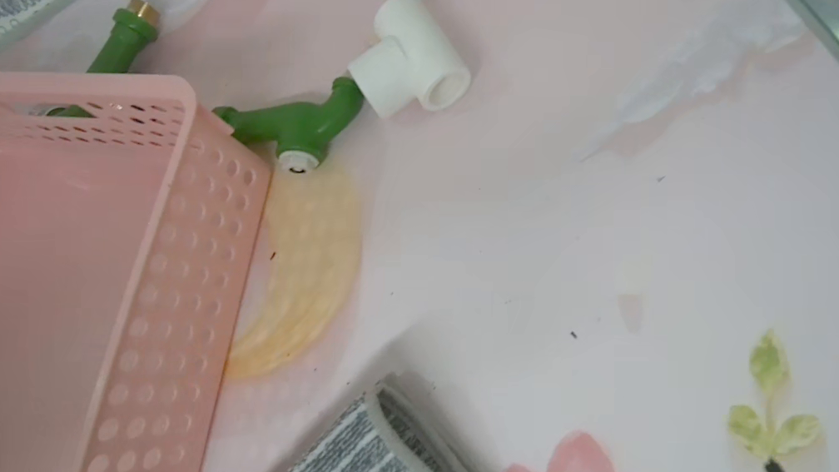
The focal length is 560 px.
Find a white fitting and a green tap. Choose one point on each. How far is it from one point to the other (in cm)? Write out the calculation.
White fitting: at (410, 67), depth ≈ 33.9 cm
Green tap: at (300, 126), depth ≈ 35.1 cm
Difference across the image ≈ 7.8 cm
Depth difference = 35.1 - 33.9 = 1.2 cm
Total distance = sqrt(difference across the image^2 + depth difference^2) = sqrt(7.8^2 + 1.2^2) = 7.9 cm
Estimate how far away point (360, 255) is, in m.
0.342
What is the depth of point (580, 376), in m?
0.295
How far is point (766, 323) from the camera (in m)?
0.285
